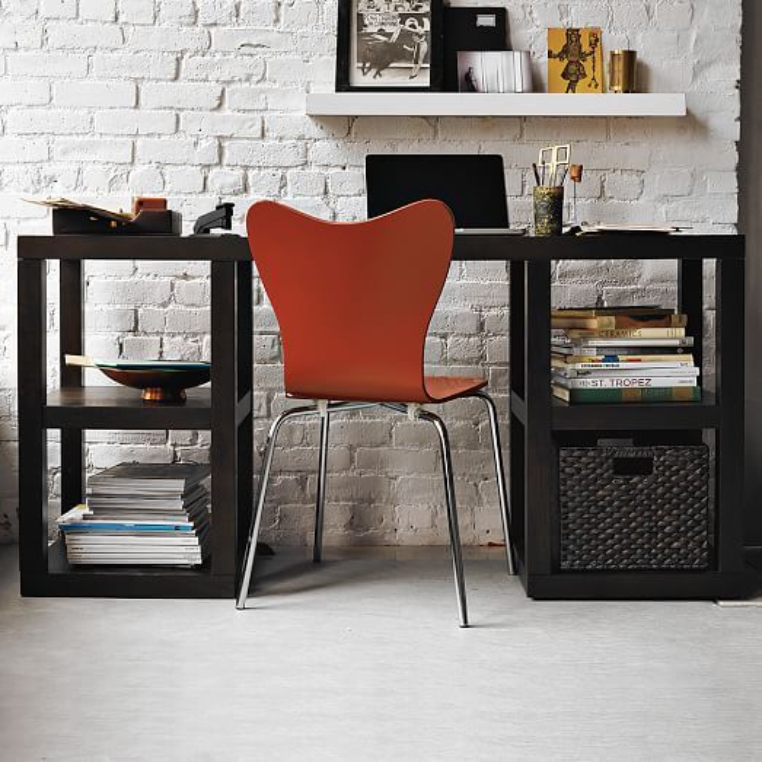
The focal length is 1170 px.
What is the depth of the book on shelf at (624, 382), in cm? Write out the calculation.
Edges: (552, 382), (696, 382)
Actual size ≈ 34.2 cm
Apparent size = 696 - 552 = 144 px
Depth = focal length · actual size / apparent size = 1170 · 34.2 / 144 = 277.9 cm
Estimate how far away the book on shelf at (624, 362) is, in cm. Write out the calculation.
Edges: (551, 363), (693, 361)
Actual size ≈ 33.7 cm
Apparent size = √((693 - 551)² + (363 - 361)²) = 142 px
Depth = focal length · actual size / apparent size = 1170 · 33.7 / 142 = 277.7 cm
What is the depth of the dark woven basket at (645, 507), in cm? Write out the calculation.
Edges: (558, 507), (713, 507)
Actual size ≈ 36.5 cm
Apparent size = 713 - 558 = 155 px
Depth = focal length · actual size / apparent size = 1170 · 36.5 / 155 = 275.5 cm
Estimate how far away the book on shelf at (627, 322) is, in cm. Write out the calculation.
Edges: (551, 322), (686, 322)
Actual size ≈ 32.4 cm
Apparent size = 686 - 551 = 135 px
Depth = focal length · actual size / apparent size = 1170 · 32.4 / 135 = 280.8 cm
